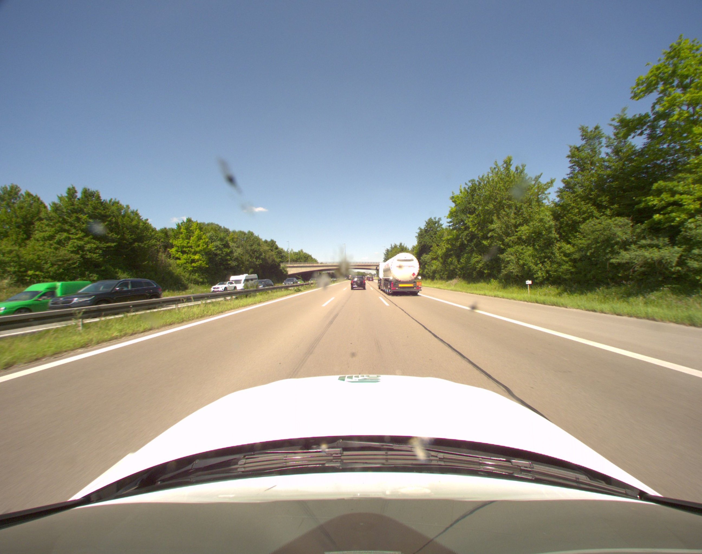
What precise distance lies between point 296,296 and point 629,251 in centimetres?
2030

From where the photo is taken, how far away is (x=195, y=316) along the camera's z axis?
33.9 feet

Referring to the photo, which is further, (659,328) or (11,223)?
(11,223)

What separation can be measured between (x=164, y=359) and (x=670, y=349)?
990cm

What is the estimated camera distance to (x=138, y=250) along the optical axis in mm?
36590

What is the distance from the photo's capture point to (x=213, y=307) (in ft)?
39.7

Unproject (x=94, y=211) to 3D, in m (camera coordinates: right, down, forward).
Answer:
(-31.31, -7.52, 31.46)

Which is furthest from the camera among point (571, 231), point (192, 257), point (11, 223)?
point (192, 257)

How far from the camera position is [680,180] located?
1240cm

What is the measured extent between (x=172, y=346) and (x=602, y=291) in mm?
19664

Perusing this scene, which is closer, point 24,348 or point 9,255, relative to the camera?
point 24,348

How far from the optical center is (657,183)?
1177 cm

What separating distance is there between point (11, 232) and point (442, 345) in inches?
1849

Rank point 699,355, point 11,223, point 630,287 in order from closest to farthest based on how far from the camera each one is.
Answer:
1. point 699,355
2. point 630,287
3. point 11,223

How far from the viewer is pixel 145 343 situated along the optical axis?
248 inches

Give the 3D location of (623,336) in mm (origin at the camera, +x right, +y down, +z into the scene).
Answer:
(6482, 1462, 6360)

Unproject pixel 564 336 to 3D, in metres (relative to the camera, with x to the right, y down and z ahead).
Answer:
(5.07, 1.47, 6.39)

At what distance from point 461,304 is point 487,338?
26.6 feet

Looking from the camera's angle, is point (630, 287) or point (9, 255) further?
point (9, 255)

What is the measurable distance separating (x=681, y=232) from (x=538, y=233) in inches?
427

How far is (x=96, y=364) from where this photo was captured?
4719 millimetres

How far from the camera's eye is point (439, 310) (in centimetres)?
1150

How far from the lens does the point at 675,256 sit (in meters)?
11.4
